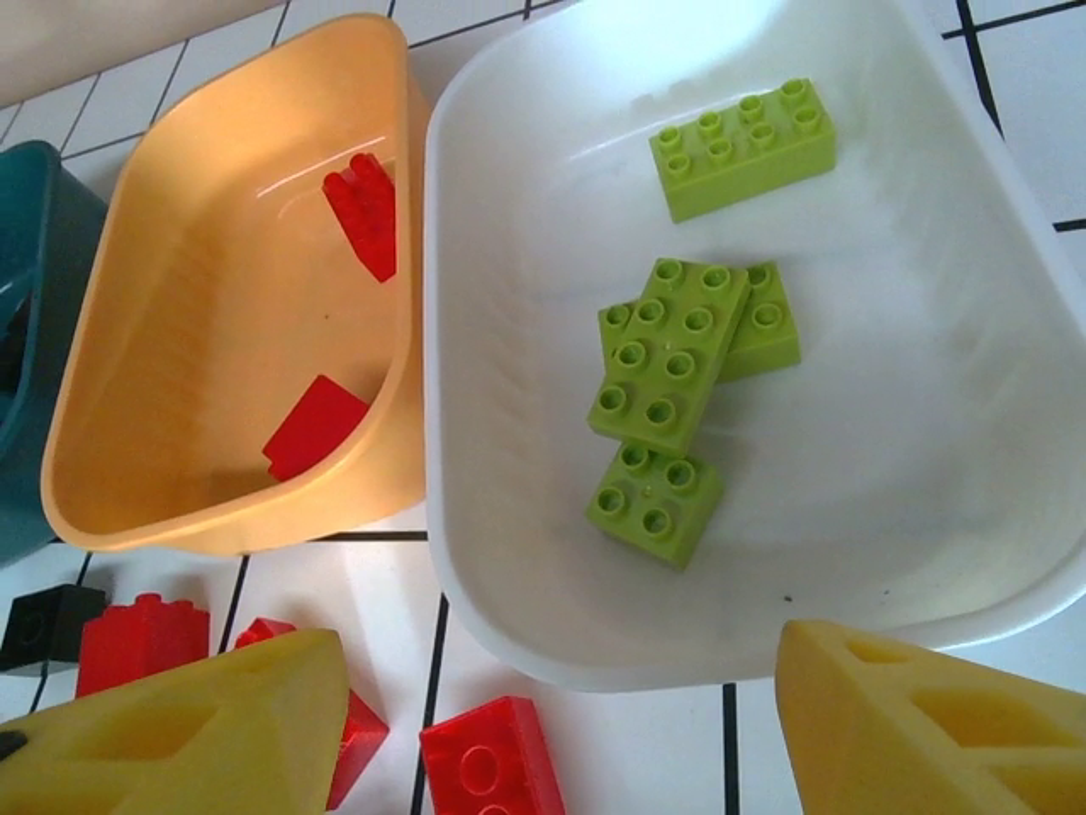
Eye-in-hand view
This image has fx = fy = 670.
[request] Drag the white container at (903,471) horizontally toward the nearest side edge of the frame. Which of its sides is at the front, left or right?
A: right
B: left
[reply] A
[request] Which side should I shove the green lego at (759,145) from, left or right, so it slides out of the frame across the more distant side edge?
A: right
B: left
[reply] A
